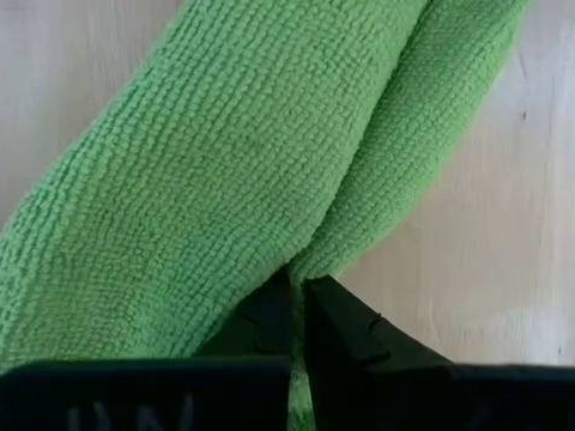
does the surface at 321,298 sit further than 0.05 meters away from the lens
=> Yes.
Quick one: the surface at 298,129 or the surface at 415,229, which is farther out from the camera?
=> The surface at 415,229.
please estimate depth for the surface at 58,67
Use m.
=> Around 0.079 meters.
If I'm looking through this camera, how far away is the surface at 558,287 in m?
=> Around 0.129 meters.
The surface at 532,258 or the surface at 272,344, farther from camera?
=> The surface at 532,258.
